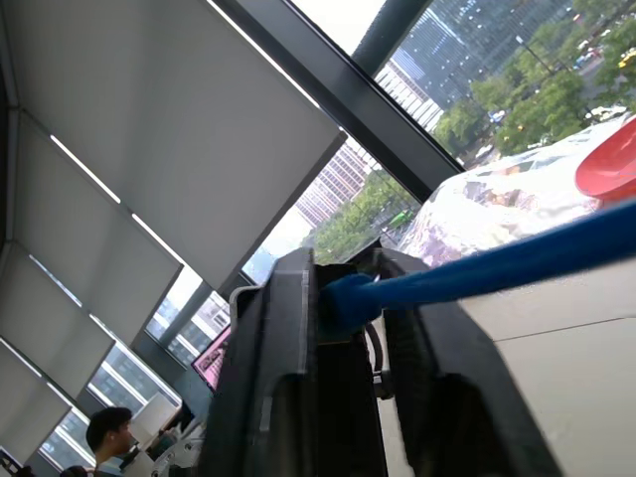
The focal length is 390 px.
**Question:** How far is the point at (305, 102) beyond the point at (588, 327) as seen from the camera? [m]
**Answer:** 1.023

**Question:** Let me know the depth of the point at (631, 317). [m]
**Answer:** 0.313

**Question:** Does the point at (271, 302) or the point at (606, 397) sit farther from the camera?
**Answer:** point at (606, 397)

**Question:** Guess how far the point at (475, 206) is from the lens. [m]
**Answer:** 0.574

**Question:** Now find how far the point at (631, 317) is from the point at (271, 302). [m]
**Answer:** 0.362

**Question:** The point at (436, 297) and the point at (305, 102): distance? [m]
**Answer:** 1.388

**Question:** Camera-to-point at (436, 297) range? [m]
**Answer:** 0.062

